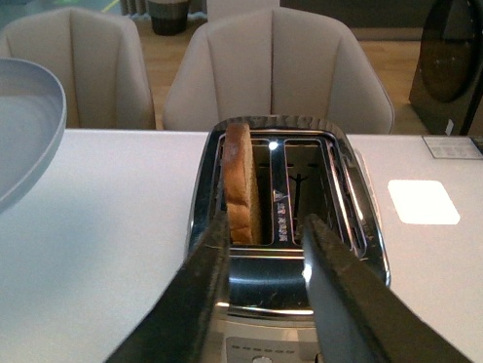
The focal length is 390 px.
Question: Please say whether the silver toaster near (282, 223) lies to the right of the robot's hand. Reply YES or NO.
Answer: YES.

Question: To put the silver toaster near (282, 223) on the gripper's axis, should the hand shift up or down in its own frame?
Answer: Down.

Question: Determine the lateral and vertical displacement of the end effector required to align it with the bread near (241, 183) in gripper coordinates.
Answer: 3 mm to the left, 117 mm down.

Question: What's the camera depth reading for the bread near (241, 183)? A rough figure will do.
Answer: 311 mm.

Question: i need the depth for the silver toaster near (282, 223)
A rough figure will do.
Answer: 314 mm.

